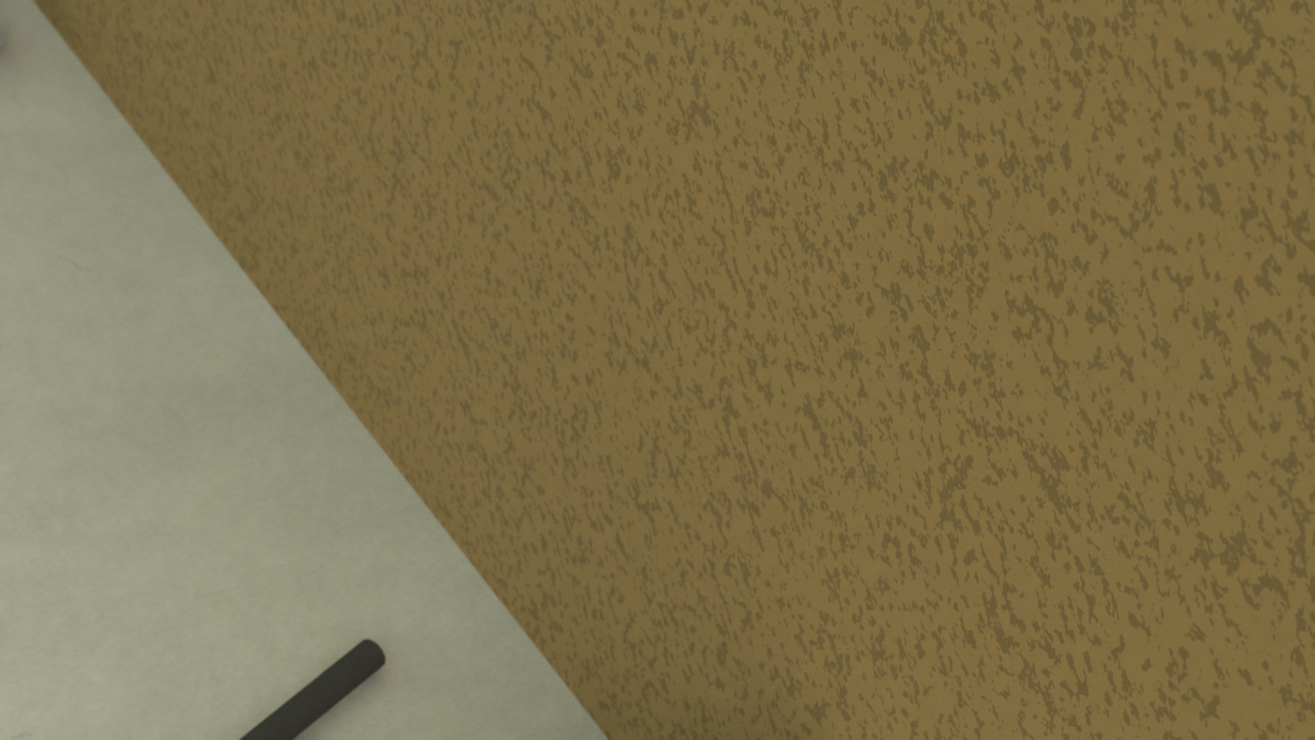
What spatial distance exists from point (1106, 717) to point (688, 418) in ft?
0.251

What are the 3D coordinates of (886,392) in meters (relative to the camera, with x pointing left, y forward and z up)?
(-0.020, 0.291, -0.002)

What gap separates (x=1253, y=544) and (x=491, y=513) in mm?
170

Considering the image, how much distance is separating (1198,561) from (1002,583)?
0.108 ft

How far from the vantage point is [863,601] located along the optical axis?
0.307 meters

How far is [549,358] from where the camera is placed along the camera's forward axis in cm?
36.6

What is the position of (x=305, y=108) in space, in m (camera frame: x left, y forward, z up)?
(0.045, 0.424, 0.034)

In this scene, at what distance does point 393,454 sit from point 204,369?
36 mm

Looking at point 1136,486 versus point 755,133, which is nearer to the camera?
point 1136,486

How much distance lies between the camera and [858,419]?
29.7cm

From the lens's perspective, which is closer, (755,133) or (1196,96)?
(1196,96)

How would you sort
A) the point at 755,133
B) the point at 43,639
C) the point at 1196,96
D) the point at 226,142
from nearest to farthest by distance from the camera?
the point at 1196,96 → the point at 755,133 → the point at 43,639 → the point at 226,142

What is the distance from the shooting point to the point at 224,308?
0.463 meters

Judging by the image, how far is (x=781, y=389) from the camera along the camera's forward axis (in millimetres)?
311

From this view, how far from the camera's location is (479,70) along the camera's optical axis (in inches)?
14.28

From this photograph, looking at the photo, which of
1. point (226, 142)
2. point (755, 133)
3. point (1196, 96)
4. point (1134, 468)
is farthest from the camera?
point (226, 142)

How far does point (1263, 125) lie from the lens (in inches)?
8.90

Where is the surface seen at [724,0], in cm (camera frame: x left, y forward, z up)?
(-0.6, 30.0, 3.4)

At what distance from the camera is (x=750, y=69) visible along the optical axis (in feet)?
0.981

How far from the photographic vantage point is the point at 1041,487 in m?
0.269

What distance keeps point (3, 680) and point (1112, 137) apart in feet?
0.633

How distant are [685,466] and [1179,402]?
9.9cm
